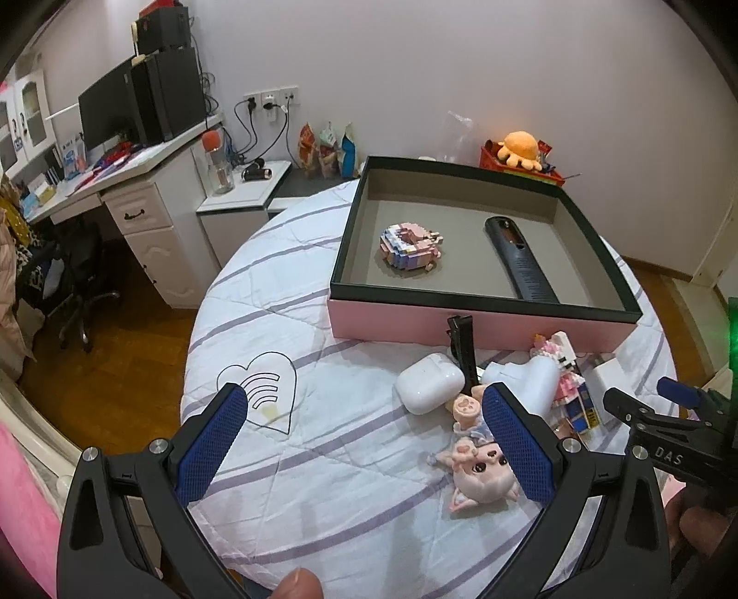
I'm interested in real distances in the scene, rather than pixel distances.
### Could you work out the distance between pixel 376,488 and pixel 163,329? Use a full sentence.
The distance of pixel 376,488 from pixel 163,329 is about 135.0 cm.

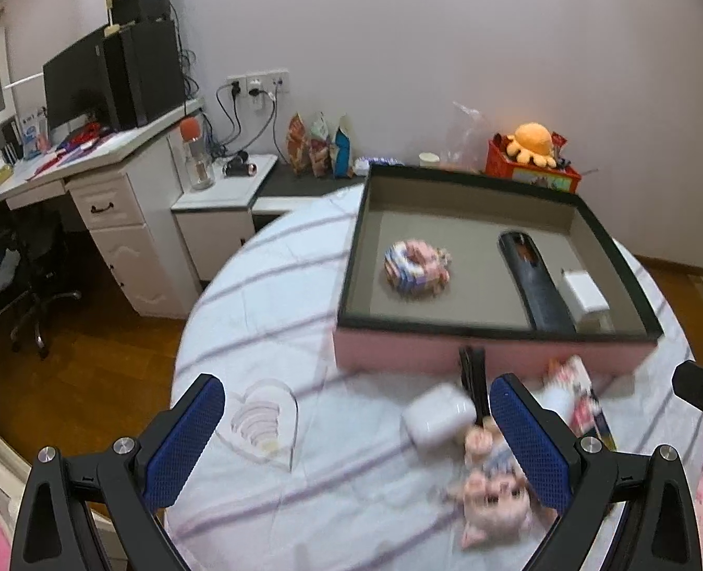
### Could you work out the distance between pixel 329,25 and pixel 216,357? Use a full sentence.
The distance of pixel 329,25 from pixel 216,357 is about 112.6 cm.

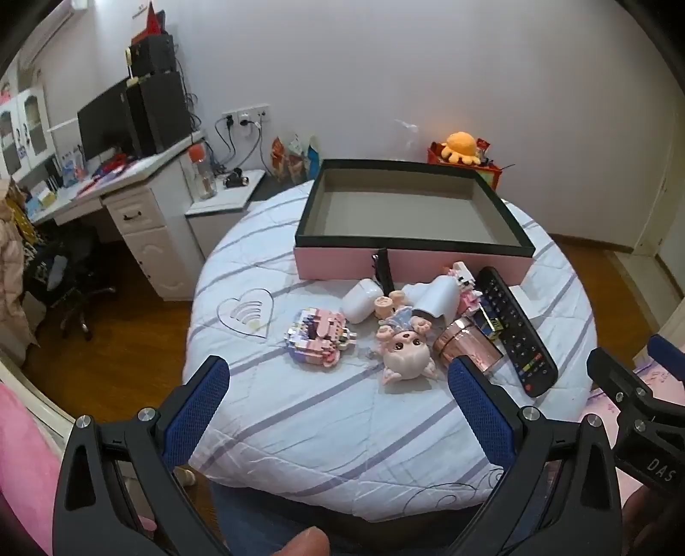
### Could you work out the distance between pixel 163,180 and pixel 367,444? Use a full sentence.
The distance of pixel 163,180 from pixel 367,444 is about 110.9 cm.

